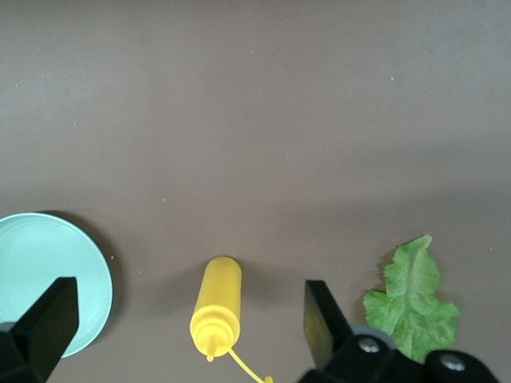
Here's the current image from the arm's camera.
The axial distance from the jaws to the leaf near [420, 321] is 11.5 inches.
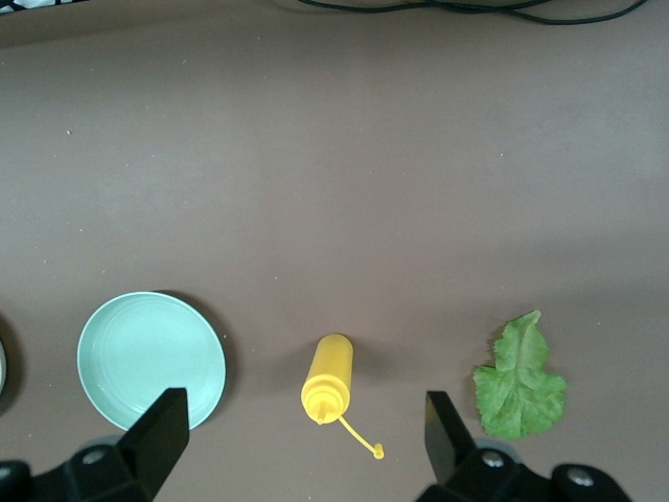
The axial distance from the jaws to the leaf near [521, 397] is 13.0 inches.
